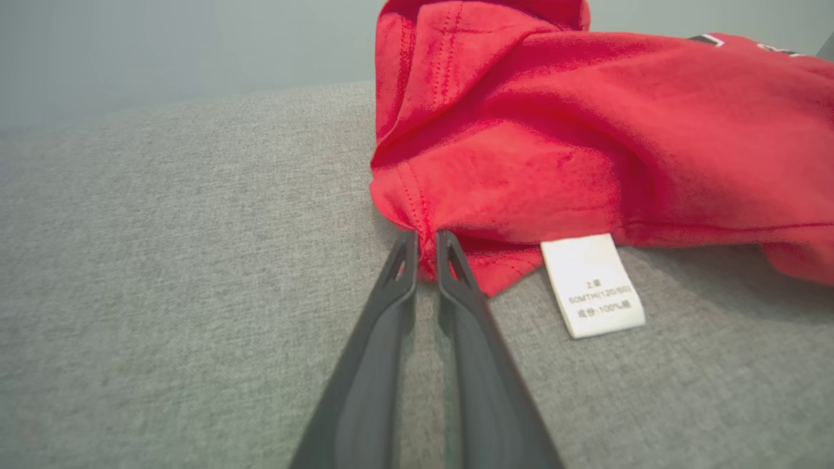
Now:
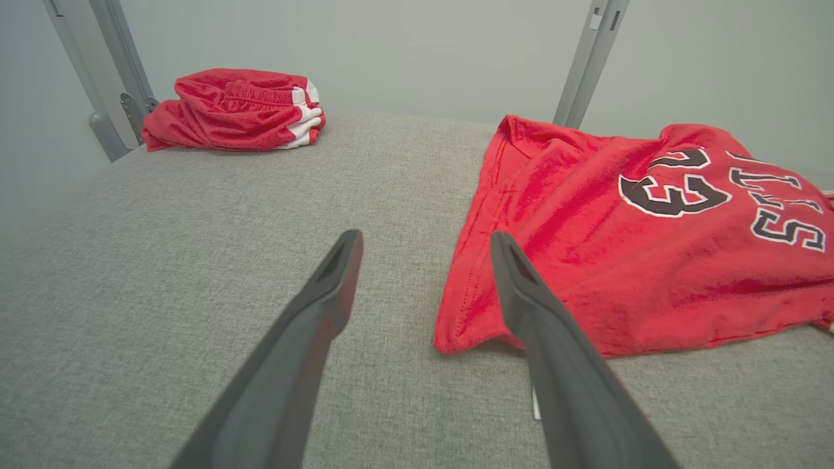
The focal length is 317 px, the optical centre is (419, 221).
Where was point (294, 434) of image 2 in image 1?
on the gripper
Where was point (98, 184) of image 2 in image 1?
out of view
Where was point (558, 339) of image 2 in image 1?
on the gripper
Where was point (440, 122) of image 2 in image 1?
[219, 115]
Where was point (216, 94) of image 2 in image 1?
out of view
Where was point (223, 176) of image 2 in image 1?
out of view
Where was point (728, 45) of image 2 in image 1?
out of view
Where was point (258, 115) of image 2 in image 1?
out of view
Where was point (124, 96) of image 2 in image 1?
out of view
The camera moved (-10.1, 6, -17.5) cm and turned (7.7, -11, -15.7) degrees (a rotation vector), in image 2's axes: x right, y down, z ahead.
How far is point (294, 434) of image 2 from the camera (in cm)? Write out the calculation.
Same point in image 1: it moves with the camera, so can't triangulate
Depth by eye ≈ 6.2 cm
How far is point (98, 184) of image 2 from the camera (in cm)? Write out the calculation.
Same point in image 1: out of view, so can't triangulate
Depth by eye ≈ 26.9 cm
